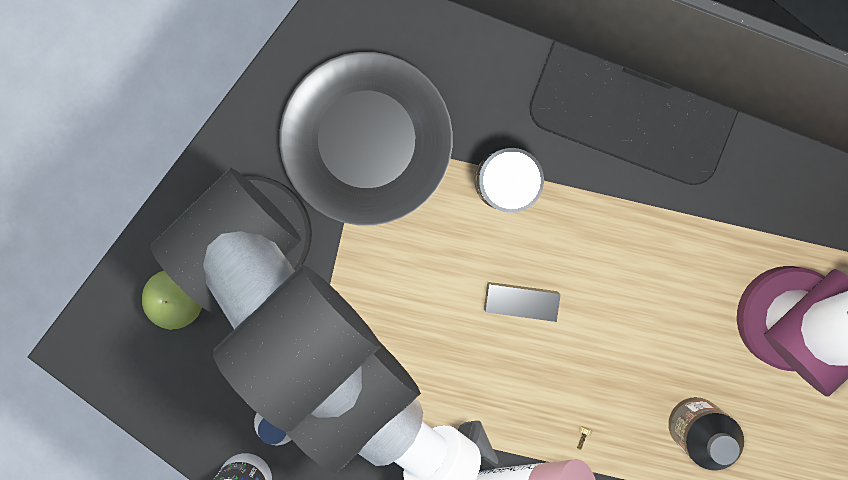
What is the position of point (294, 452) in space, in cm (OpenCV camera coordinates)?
(-14.7, 24.1, 131.3)

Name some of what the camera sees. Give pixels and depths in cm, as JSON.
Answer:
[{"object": "plate", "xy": [365, 138], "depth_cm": 129.0}, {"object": "block", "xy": [522, 301], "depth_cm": 126.8}]

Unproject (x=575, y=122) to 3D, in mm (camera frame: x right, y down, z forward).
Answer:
(168, -130, 1284)

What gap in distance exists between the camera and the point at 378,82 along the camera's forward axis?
50.50 inches

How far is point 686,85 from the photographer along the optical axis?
3.775 ft

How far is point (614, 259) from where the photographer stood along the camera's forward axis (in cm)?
130.1

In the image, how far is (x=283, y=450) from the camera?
1313 mm

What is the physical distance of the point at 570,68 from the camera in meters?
1.281

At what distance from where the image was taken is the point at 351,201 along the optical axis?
1.287 metres

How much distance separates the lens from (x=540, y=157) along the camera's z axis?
51.03 inches

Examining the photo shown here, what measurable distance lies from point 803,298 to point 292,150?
0.562 metres

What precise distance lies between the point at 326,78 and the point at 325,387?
43.3cm

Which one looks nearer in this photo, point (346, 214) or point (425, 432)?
point (425, 432)

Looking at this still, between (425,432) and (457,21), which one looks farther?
(457,21)

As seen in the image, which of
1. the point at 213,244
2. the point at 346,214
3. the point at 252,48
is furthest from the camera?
the point at 252,48

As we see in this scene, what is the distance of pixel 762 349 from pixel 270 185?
0.568 metres

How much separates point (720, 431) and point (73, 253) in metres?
1.209

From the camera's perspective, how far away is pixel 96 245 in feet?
6.490
